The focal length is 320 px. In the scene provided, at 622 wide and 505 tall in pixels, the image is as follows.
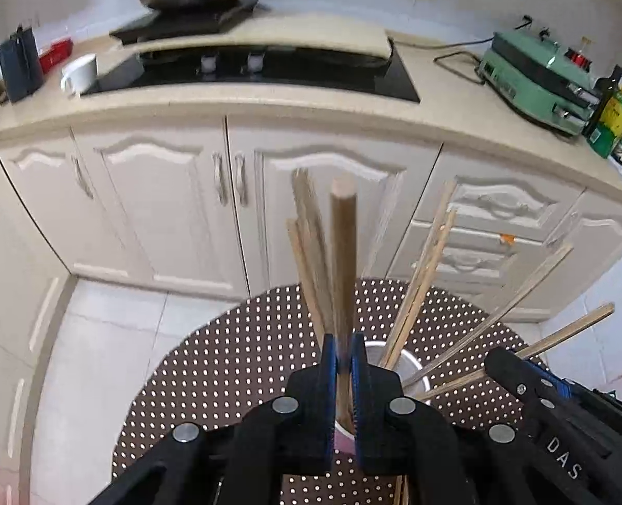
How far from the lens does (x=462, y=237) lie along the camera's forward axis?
0.717m

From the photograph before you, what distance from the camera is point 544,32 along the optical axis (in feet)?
2.125

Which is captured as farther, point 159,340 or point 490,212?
point 159,340

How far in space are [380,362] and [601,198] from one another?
75.7cm

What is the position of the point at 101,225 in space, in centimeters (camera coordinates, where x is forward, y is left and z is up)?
(78.5, 61.1, 8.3)

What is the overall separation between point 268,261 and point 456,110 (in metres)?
0.593

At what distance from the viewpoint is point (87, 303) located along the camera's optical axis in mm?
1037

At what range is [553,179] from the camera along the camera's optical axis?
531 mm

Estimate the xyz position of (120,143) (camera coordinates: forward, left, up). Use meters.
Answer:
(0.566, 0.410, 0.231)

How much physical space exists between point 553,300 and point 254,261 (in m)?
1.056

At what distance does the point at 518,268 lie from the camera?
0.787 meters

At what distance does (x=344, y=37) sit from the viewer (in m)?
0.535

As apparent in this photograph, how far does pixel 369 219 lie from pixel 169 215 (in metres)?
0.485

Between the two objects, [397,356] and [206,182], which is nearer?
[397,356]

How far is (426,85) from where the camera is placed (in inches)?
23.73

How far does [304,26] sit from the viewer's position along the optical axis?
1.899 feet

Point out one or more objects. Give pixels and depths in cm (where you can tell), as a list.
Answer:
- brown dotted cloth (217, 390): 29.2 cm
- metal holder cup (409, 359): 22.1 cm
- dark round-ended chopstick (343, 255)
